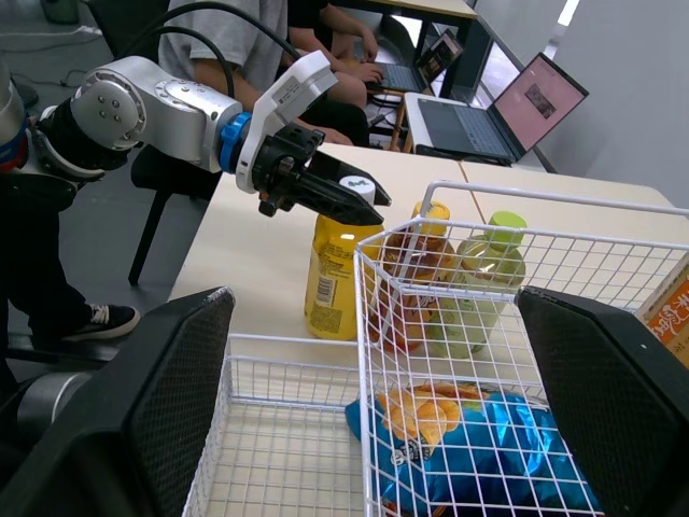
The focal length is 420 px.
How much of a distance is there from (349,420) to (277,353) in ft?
0.31

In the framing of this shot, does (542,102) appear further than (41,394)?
Yes

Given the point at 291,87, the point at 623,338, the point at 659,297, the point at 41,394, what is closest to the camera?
the point at 623,338

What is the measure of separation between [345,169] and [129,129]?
0.571 feet

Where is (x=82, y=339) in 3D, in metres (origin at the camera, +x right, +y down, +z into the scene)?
(-0.719, 0.215, 1.140)

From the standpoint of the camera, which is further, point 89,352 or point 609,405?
point 89,352

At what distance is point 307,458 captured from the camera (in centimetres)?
33.1

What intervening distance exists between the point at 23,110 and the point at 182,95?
12.1 centimetres

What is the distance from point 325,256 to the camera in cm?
35.1

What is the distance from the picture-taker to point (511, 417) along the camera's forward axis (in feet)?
0.90

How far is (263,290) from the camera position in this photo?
460mm

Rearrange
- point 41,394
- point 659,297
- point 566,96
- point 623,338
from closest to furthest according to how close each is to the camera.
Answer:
point 623,338
point 659,297
point 41,394
point 566,96

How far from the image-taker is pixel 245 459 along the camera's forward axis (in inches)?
12.71

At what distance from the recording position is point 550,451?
0.26 meters

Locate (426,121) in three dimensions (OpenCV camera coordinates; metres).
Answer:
(0.212, -0.364, 1.095)

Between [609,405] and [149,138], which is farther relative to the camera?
[149,138]

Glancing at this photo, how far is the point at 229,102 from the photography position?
331 millimetres

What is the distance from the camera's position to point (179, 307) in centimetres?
8.1

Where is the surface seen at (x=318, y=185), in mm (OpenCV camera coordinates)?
(-21, -58, 325)

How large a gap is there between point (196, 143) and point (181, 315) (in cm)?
29.3

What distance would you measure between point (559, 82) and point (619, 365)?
1160mm

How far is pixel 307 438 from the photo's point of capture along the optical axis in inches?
13.52

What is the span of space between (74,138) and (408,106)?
3.197ft
